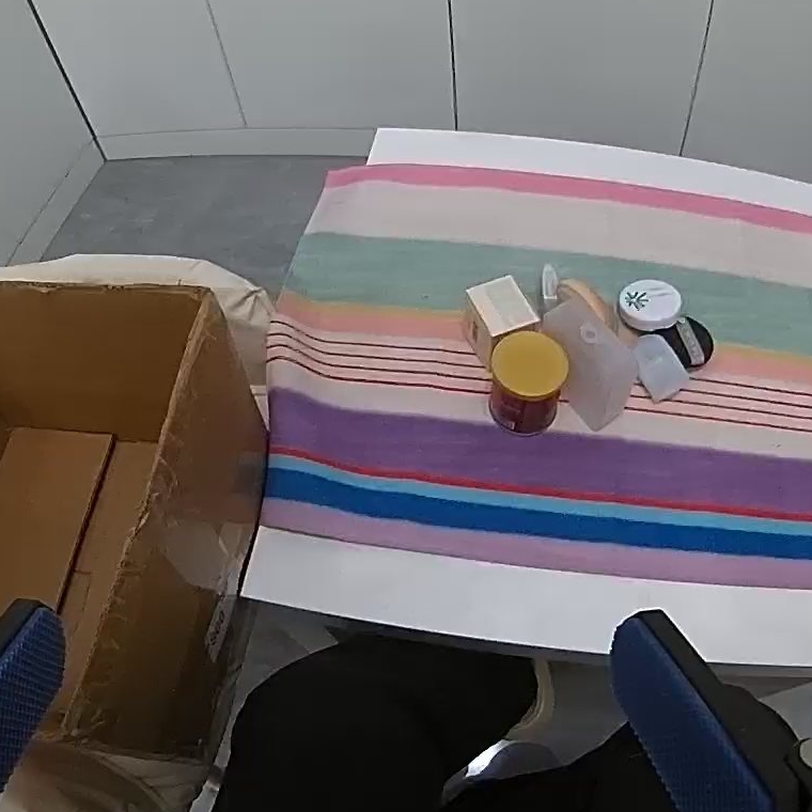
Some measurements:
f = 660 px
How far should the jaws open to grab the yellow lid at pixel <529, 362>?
approximately 56 mm
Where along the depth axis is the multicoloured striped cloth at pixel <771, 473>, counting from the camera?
approximately 445 mm
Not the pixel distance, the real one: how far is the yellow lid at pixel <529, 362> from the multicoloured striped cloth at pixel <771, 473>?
approximately 229 mm
